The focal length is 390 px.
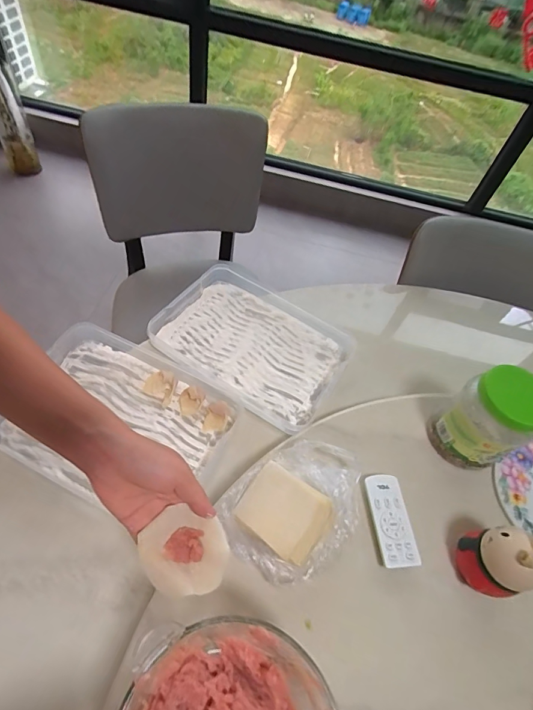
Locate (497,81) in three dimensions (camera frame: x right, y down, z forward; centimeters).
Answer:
(88.5, -105.5, 151.3)

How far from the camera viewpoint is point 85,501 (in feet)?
1.678

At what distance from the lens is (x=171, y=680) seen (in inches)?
14.11

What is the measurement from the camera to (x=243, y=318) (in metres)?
0.729

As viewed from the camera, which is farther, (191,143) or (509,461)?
(191,143)

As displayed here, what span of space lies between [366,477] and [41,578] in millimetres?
414

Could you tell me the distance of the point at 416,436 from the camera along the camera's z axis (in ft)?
1.953

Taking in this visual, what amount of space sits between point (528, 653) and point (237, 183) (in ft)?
3.371

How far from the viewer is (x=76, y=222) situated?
212.2 centimetres

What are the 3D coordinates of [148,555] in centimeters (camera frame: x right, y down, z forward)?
(-10.5, 17.6, 34.7)

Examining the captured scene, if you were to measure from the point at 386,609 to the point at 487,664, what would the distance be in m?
0.120

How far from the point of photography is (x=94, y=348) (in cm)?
64.1

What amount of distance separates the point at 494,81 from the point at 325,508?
71.42 inches

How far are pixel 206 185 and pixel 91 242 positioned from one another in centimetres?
130.5

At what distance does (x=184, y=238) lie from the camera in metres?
2.040

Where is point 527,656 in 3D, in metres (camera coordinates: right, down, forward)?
(0.296, 0.342, 0.463)

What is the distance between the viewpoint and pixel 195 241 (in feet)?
6.623

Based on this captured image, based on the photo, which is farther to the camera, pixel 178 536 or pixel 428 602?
pixel 428 602

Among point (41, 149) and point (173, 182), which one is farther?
point (41, 149)

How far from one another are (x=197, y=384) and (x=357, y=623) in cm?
37.1

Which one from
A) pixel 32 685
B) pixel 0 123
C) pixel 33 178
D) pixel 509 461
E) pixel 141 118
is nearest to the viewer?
pixel 32 685

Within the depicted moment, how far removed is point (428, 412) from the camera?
616mm

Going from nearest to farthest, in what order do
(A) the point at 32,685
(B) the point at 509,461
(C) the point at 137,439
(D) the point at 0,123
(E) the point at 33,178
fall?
(C) the point at 137,439 < (A) the point at 32,685 < (B) the point at 509,461 < (D) the point at 0,123 < (E) the point at 33,178
